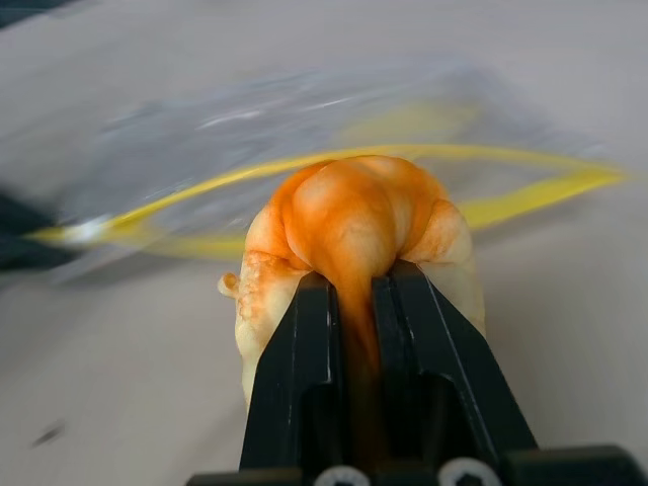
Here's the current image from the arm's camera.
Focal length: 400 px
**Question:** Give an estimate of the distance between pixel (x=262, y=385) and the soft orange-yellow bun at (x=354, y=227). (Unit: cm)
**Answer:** I'd say 4 cm.

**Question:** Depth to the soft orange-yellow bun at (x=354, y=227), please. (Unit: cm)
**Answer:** Around 8 cm.

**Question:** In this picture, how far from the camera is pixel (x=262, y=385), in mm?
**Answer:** The depth is 61 mm.

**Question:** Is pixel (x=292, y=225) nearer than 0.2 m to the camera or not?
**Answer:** Yes.

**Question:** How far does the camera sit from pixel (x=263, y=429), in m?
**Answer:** Looks like 0.06 m.

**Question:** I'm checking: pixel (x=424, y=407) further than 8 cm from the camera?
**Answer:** No.

